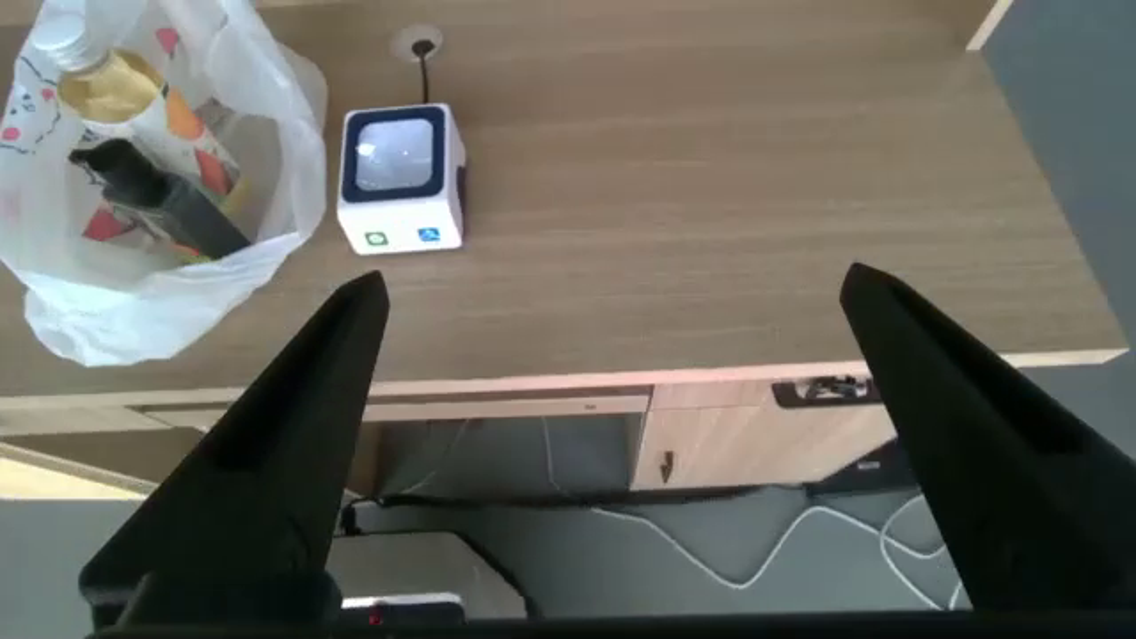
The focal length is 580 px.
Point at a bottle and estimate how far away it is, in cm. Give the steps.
Location: (183, 219)
Edges: (143, 222), (178, 176)
Size in pixels = √((178 − 143)² + (222 − 176)²) = 58 px
Real size ≈ 4.6 cm
Depth = focal length × real size ÷ size in pixels = 580 × 4.6 ÷ 58 = 46.0 cm
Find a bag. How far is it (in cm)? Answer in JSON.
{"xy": [119, 307], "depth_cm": 39.9}
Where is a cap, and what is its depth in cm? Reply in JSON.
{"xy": [61, 36], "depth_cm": 39.5}
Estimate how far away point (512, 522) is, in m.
1.09
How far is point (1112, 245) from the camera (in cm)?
130.4
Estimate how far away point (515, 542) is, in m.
1.08
